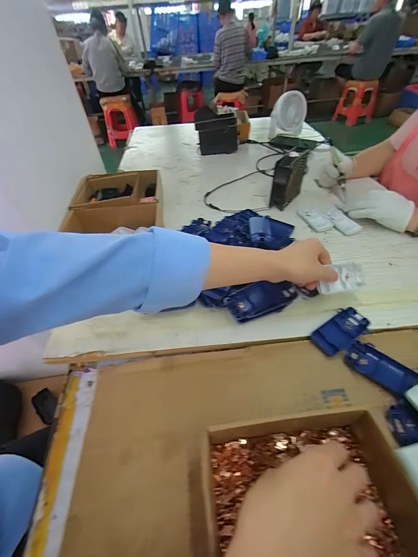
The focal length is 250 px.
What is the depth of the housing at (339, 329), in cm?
39.2
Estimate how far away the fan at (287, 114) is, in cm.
97.8
